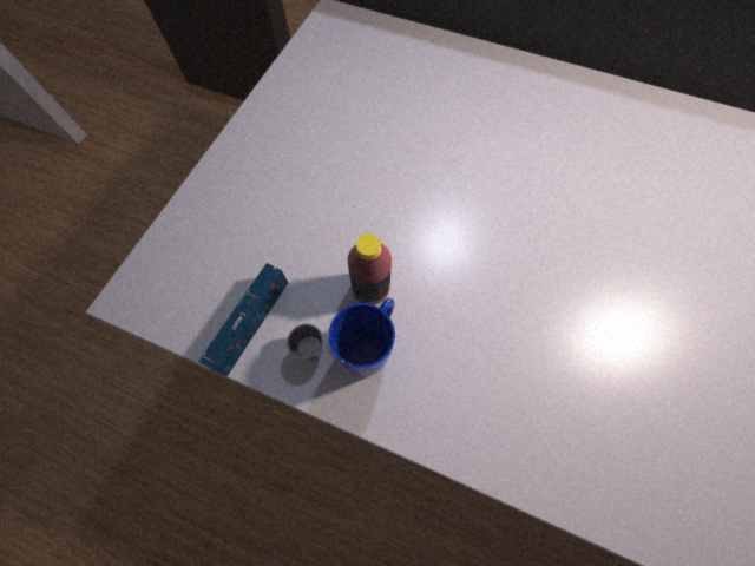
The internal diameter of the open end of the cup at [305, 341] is 4.4 cm.
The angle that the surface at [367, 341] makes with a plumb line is 89°.
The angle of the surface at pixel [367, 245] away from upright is 90°.
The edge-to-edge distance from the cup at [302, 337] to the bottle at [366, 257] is 7.5 cm.
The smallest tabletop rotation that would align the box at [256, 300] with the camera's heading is 27°.
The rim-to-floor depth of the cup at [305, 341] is 3.5 cm.
